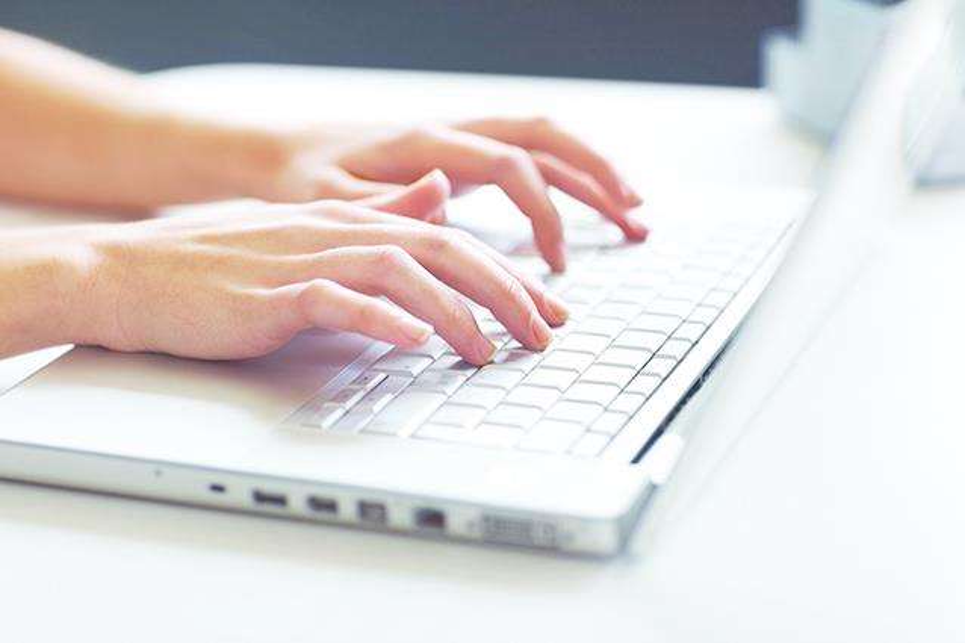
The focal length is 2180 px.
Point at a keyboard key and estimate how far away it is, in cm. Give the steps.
Location: (406, 413)
Edge pixels: (363, 431), (442, 394)
Size in the image = sqrt((442 - 363)**2 + (431 - 394)**2) = 87 px
True size ~ 3.1 cm
Depth = focal length * true size / size in the image = 2180 * 3.1 / 87 = 77.7 cm
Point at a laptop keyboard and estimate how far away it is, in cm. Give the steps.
Location: (578, 362)
Edge pixels: (306, 425), (787, 226)
Size in the image = sqrt((787 - 306)**2 + (425 - 226)**2) = 521 px
True size ~ 19.3 cm
Depth = focal length * true size / size in the image = 2180 * 19.3 / 521 = 80.8 cm
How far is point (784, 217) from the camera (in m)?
1.006
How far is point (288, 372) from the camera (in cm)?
81.5
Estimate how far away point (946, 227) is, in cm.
96.0
